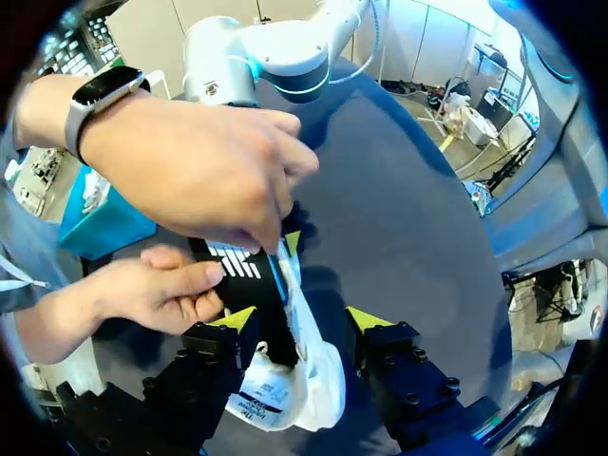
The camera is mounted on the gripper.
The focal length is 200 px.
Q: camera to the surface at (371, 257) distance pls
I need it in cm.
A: 28.6cm.
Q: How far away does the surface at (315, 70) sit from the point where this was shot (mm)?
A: 211mm.
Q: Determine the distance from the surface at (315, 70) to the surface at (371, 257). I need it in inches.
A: 11.2in.
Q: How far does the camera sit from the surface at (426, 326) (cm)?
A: 23.8cm.
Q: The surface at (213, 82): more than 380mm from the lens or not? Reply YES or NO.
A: NO.
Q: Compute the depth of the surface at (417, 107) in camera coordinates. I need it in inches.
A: 62.2in.
